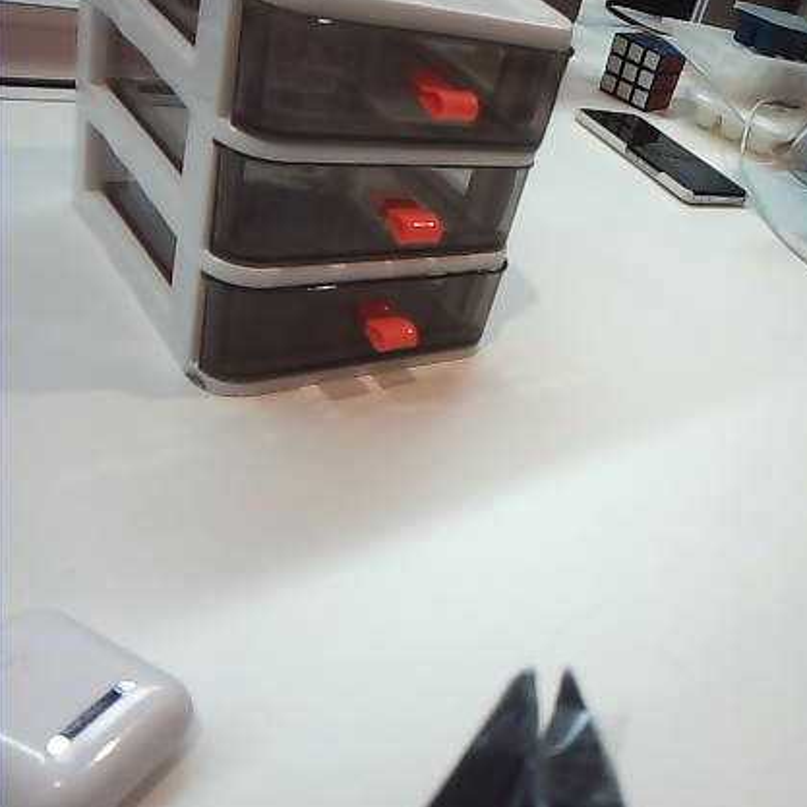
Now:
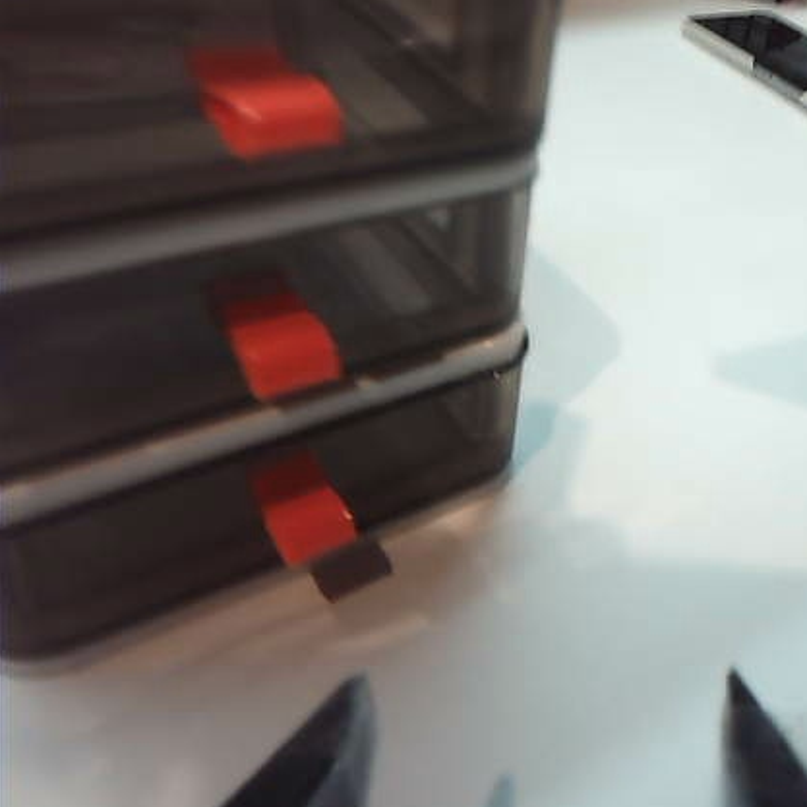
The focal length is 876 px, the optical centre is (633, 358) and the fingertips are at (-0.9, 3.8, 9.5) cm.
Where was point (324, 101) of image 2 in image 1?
[472, 101]
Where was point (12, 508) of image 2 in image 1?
[268, 277]
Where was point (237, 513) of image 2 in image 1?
[349, 322]
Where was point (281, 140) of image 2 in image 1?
[453, 114]
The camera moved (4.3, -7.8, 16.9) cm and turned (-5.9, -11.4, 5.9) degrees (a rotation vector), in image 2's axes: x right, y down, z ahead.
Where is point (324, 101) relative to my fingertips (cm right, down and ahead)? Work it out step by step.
Match in image 1: (472, 101)
Lens distortion: small
With the camera's turn undone = (472, 101) rotated by (5.9, 11.4, -5.9) degrees = (615, 15)
Parallax in x = 615 - 324 = 291 px
Pixels from centre = 615 - 633 = -18 px
Depth = (focal length * move right - pixels from centre * move ahead) / parallax = (876 * 4.3 - (-18) * 16.9) / 291 = (3766.8 - (-304.2)) / 291 = 4071 / 291 = 14.0 cm
Right of the camera = (x - centre x) * depth / focal length = (324 - 633) * 14.0 / 876 = -4.9 cm
Down from the camera = (y - centre y) * depth / focal length = (101 - 358) * 14.0 / 876 = -4.1 cm
Offset = (right, down, depth) - fingertips = (-4.9, -4.1, 14.0) - (-0.9, 3.8, 9.5) = (-4.0, -7.9, 4.5) cm
Between the fingers? no
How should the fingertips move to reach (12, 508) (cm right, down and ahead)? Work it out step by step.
Match in image 1: (268, 277)
Lens distortion: small
With the camera's turn undone = (268, 277) rotated by (5.9, 11.4, -5.9) degrees = (445, 220)
Parallax in x = 445 - 12 = 433 px
Pixels from centre = 445 - 633 = -188 px
Depth = (focal length * move right - pixels from centre * move ahead) / parallax = (876 * 4.3 - (-188) * 16.9) / 433 = (3766.8 - (-3177.2)) / 433 = 6944 / 433 = 16.0 cm
Right of the camera = (x - centre x) * depth / focal length = (12 - 633) * 16.0 / 876 = -11.3 cm
Down from the camera = (y - centre y) * depth / focal length = (508 - 358) * 16.0 / 876 = 2.7 cm
Offset = (right, down, depth) - fingertips = (-11.3, 2.7, 16.0) - (-0.9, 3.8, 9.5) = (-10.4, -1.1, 6.5) cm
Between the fingers? no
